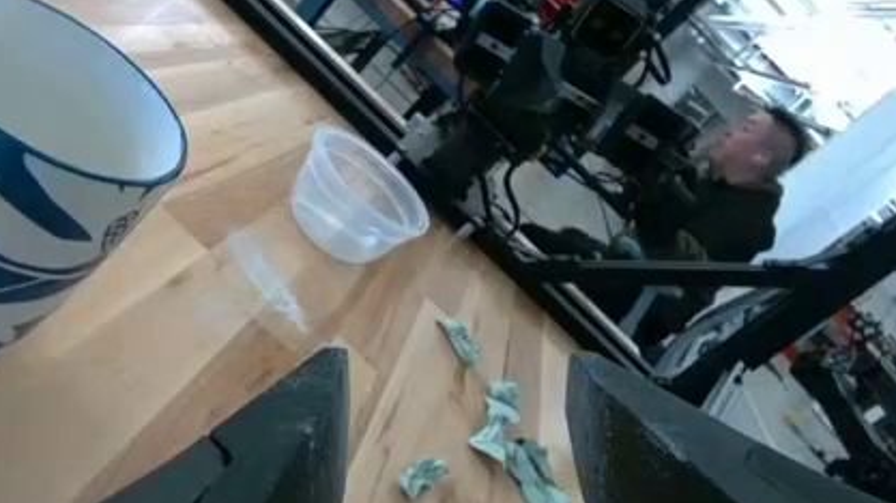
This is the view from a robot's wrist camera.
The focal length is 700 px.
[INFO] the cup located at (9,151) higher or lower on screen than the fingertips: higher
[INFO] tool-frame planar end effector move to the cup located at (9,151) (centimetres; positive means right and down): [-10.9, -2.4]
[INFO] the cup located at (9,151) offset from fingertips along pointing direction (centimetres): 7.6
